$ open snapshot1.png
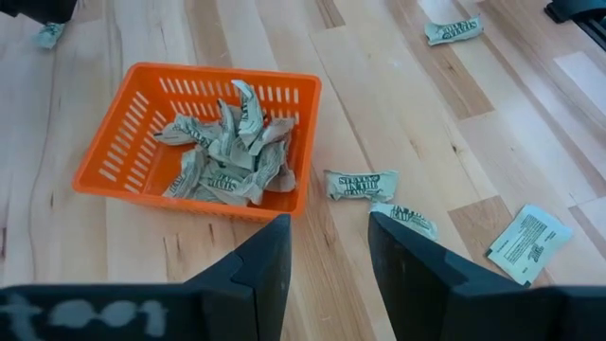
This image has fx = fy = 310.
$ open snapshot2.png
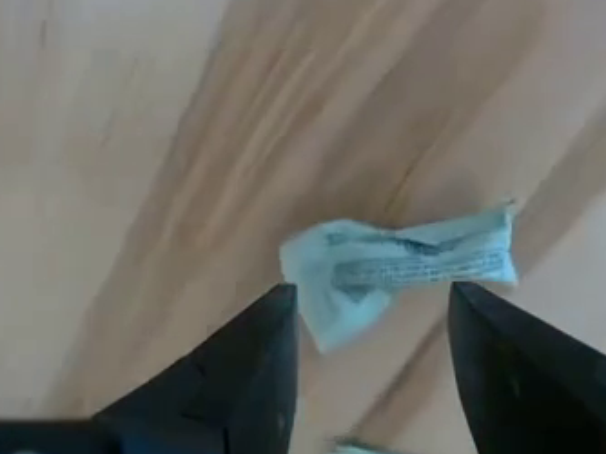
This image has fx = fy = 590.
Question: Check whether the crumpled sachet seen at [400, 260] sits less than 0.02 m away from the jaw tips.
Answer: No

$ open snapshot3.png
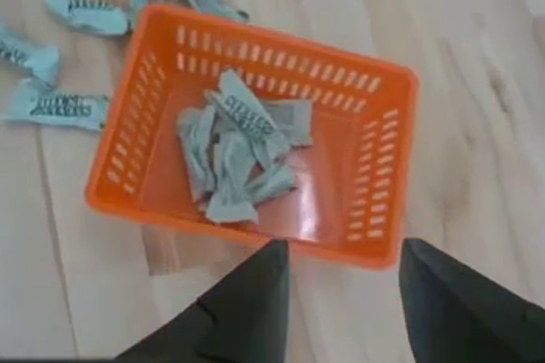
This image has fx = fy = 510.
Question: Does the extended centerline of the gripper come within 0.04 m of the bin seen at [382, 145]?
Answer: No

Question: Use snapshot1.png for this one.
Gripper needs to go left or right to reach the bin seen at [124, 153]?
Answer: left

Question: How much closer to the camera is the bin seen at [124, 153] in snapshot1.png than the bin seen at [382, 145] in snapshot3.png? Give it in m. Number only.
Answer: 0.059

